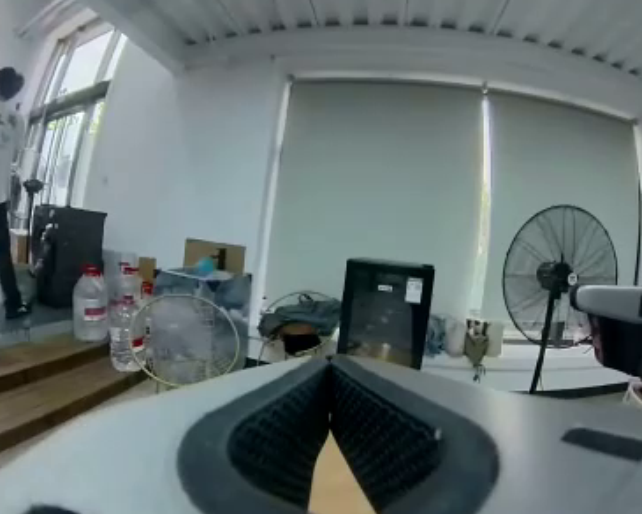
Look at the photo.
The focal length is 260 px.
Prompt: Is the spot at pixel [384, 9] out past 10 feet from the camera?
Response: no

Prompt: What depth does the camera see the spot at pixel [333, 300] at (feet)? Tell me briefly.
Response: That's 6.1 feet.

Prompt: Is the spot at pixel [370, 263] less than 8.5 feet away from where the picture was taken?
Response: yes

Prompt: From the spot at pixel [424, 157], how far is the spot at pixel [160, 164] (feet)? Tell me briefly.
Response: About 8.0 feet apart.

Prompt: Tell me the distance from the viewpoint to the spot at pixel [424, 157]. Give it in feet. Tell me briefly.
Response: It's roughly 6.5 feet from the lens.

Prompt: Is the spot at pixel [523, 62] nearer to the camera than the spot at pixel [160, 164], or the other way round? Tell me briefly.
Response: It's the spot at pixel [523, 62].

Prompt: Find the depth of the spot at pixel [349, 80]. Give it in feet. Tell me briefly.
Response: About 6.8 feet.

